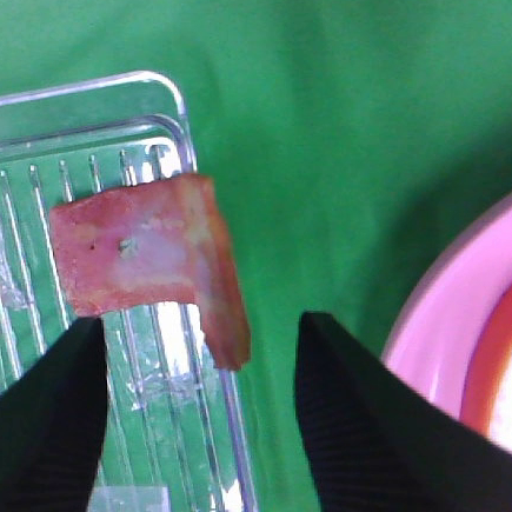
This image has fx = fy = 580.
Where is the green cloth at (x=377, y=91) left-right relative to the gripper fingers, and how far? right 6.0 cm
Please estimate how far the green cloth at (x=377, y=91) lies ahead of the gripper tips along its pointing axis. 8.8 cm
